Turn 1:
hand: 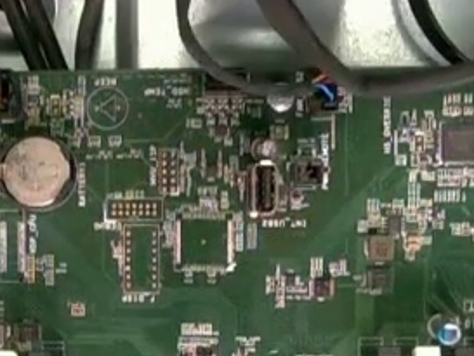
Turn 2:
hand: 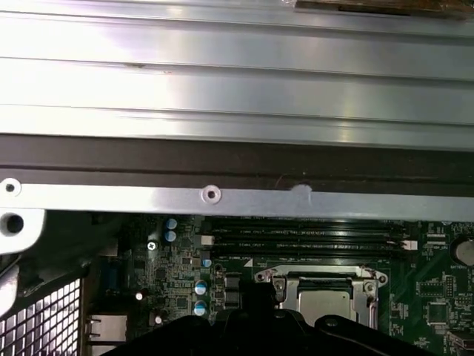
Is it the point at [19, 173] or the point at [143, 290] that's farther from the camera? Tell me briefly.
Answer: The point at [143, 290], by depth.
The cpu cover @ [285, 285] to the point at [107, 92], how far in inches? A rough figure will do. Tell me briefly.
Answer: ~8 inches
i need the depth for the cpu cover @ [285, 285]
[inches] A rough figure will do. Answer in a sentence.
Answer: It's about 8 inches away.
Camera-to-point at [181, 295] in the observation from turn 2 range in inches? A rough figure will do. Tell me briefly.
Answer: 9 inches, roughly.
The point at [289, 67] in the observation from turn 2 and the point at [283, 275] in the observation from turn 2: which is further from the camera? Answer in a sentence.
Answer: The point at [289, 67] in the observation from turn 2, it's more distant.
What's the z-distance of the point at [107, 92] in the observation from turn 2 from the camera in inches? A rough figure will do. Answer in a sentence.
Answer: The point at [107, 92] in the observation from turn 2 sits about 10 inches away.
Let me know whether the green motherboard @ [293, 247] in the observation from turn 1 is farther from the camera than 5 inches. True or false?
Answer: True
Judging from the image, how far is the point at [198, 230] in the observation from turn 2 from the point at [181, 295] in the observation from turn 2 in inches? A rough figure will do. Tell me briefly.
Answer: 2 inches
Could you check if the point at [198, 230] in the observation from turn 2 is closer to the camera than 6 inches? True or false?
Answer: False
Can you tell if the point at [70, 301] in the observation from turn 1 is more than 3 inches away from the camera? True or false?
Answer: True
